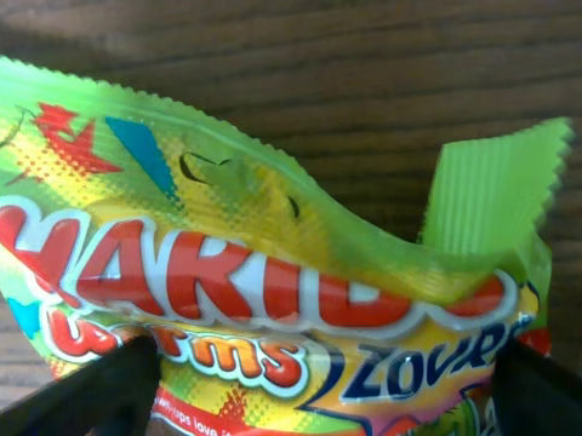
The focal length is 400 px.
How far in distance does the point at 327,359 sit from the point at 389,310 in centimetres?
1.6

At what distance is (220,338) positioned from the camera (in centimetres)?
7.9

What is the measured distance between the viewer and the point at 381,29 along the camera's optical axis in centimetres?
7.7

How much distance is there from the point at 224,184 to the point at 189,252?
15mm

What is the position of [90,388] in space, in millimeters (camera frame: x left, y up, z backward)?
(35, -30, -72)

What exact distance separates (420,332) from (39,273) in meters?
0.07

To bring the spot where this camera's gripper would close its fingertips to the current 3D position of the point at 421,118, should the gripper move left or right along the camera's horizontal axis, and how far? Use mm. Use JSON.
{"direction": "right", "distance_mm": 21}

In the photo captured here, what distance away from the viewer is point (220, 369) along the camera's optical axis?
0.08m

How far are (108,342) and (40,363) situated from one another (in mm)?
59

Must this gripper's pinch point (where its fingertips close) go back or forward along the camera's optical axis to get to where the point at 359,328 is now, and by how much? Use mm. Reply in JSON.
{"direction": "back", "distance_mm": 26}

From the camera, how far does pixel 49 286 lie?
0.08 m

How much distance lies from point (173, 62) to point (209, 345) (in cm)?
6.0

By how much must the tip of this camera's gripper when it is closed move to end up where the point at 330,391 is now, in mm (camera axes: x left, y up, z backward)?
(-1, 0, 20)

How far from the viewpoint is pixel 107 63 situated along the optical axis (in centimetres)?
9.0

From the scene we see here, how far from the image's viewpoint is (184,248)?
0.07 metres

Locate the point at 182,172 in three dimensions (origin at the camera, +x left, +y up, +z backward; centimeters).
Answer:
(2.1, 0.9, -8.0)

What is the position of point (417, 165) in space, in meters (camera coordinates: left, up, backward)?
(-0.028, 0.012, -0.085)

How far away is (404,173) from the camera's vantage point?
86 millimetres

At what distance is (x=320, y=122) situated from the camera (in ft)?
0.28

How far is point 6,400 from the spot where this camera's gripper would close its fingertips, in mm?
112

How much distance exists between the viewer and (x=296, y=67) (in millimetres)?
83

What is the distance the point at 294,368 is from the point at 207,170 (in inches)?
1.66
